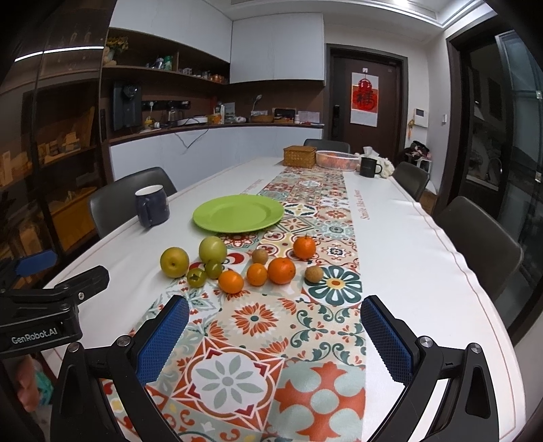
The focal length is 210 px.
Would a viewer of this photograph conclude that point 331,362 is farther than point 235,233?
No

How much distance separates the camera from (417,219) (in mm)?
539

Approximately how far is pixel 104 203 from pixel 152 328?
23.49 inches

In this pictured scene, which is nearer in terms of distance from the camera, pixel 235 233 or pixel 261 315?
pixel 261 315

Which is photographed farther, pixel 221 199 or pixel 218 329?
pixel 221 199

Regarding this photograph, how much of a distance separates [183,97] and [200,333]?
7.190 feet

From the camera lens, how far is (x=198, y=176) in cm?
154.2

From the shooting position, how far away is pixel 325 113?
201.4 cm

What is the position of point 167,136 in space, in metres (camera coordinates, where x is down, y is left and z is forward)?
(-0.635, 0.692, 1.125)

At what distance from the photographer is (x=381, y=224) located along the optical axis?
1.626 feet

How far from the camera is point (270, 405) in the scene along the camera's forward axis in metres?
0.150

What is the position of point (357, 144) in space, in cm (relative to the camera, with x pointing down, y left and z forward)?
(-108.9, -100.2, 223.7)

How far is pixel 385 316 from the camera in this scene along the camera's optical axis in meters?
0.085

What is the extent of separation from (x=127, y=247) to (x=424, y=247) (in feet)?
2.211

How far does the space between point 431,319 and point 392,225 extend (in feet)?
1.019

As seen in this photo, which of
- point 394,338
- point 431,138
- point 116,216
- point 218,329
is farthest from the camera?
point 431,138

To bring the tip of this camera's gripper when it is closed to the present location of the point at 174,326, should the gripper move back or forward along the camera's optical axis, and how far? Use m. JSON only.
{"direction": "back", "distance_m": 0.041}

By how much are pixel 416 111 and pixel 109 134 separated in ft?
9.575

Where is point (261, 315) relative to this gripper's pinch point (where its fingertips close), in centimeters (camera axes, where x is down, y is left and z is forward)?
(6.7, 1.8, 12.5)

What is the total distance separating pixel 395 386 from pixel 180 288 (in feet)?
1.039

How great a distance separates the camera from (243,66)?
5.524 ft

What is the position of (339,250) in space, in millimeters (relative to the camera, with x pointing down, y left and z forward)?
(31, -125, 389)

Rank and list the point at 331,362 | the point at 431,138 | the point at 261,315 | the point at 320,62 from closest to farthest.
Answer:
the point at 331,362
the point at 261,315
the point at 320,62
the point at 431,138

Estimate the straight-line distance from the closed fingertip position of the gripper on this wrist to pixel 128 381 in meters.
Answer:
0.100

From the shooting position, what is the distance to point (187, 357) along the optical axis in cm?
19.1

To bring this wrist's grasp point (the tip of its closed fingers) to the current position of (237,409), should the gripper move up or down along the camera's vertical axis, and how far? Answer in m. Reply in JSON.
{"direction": "down", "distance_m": 0.129}

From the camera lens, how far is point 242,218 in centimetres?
49.1
